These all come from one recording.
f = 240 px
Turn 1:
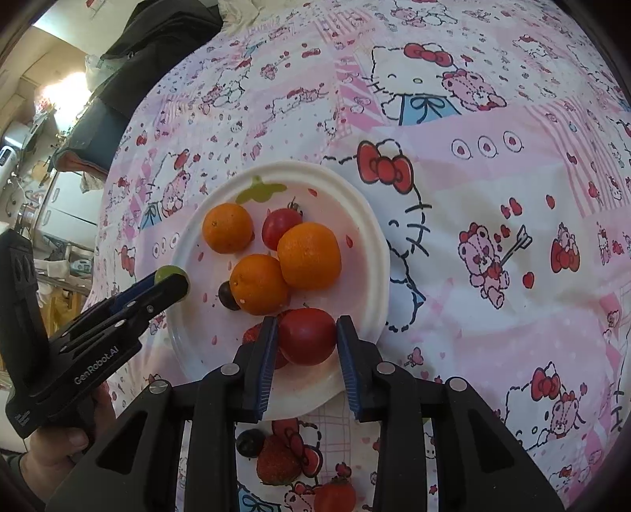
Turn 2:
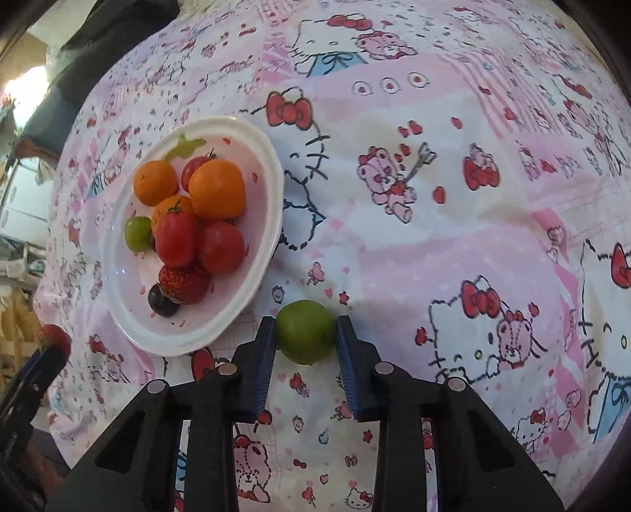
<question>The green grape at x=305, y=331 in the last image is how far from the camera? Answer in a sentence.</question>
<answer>Measured from the camera, the green grape at x=305, y=331 in the last image is 11.3 cm away.</answer>
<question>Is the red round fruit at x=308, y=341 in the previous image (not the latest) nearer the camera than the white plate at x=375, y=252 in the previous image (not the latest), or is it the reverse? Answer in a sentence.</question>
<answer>Checking the red round fruit at x=308, y=341 in the previous image (not the latest) against the white plate at x=375, y=252 in the previous image (not the latest), the one with less depth is the red round fruit.</answer>
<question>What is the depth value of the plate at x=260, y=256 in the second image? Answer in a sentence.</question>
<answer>The plate at x=260, y=256 in the second image is at a depth of 13.6 cm.</answer>
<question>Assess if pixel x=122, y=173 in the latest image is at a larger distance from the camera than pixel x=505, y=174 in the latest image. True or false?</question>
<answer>true</answer>
